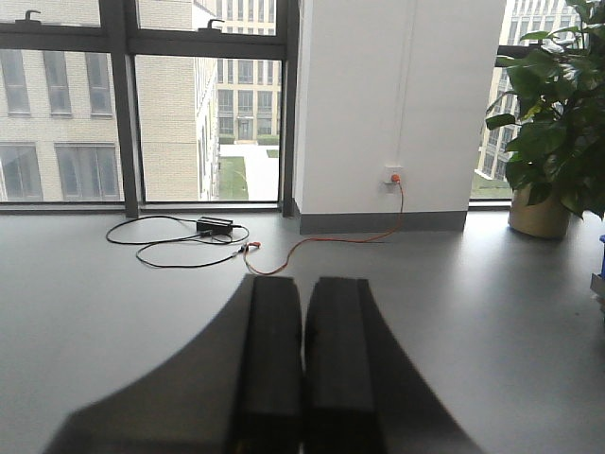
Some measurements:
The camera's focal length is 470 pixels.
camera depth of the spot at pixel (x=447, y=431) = 0.073 m
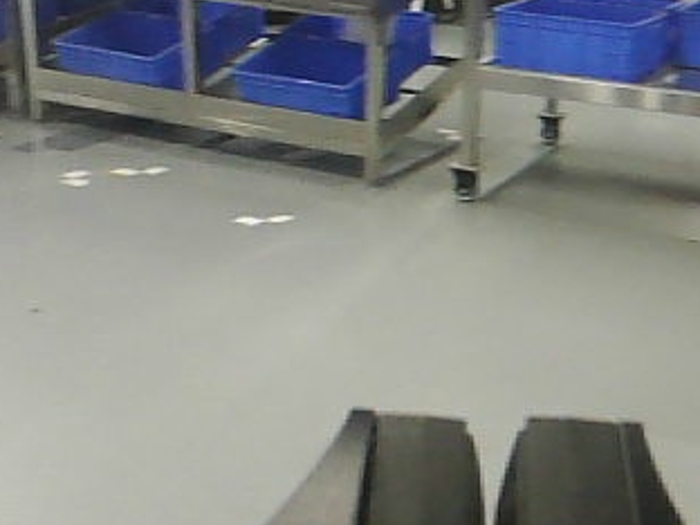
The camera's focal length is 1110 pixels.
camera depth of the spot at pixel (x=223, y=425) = 2.035 m
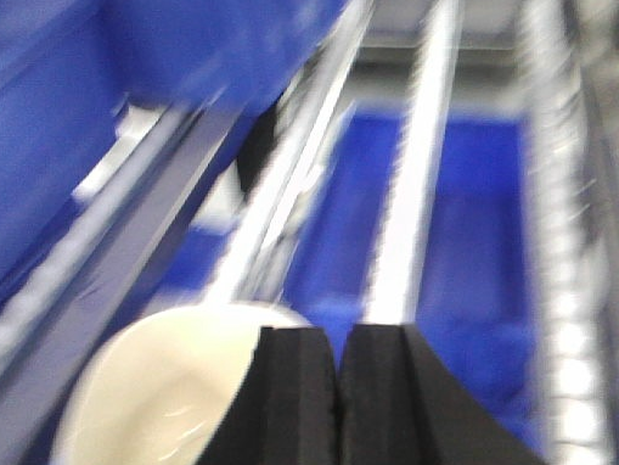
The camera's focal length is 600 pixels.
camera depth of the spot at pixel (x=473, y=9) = 0.995 m
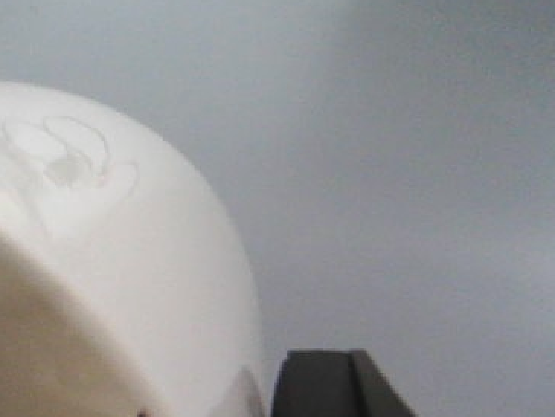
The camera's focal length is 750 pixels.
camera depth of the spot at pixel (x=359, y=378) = 0.118 m
